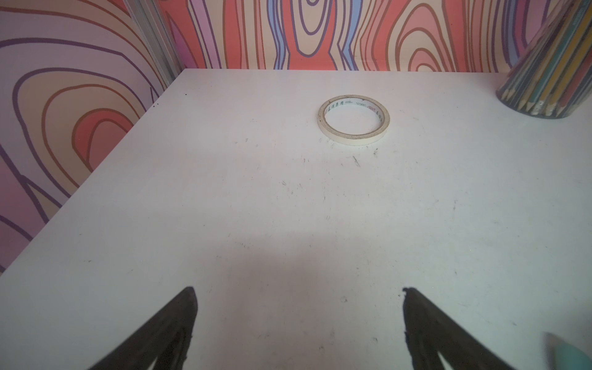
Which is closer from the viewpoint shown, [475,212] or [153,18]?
[475,212]

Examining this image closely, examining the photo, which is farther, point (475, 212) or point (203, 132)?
point (203, 132)

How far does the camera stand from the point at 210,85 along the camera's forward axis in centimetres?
34.9

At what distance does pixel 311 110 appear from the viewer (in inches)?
11.70

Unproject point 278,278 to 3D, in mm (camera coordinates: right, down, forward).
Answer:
(-15, 72, 165)

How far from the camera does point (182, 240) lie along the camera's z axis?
0.187 meters

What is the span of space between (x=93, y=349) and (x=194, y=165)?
6.38 inches

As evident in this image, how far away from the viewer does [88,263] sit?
177mm

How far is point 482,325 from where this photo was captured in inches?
5.57

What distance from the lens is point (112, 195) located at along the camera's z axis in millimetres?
219

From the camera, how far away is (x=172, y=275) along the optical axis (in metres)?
0.169

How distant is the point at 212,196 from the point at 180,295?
13.9 cm

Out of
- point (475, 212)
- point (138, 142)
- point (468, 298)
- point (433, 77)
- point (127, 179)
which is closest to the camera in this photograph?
point (468, 298)

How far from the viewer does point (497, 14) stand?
0.313m

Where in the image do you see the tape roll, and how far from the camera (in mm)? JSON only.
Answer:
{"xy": [353, 120], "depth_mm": 278}

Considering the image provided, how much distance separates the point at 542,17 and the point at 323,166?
1.337 feet

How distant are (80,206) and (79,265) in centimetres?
6.8

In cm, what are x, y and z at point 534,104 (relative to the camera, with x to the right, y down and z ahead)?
(30.3, -9.2, 26.3)
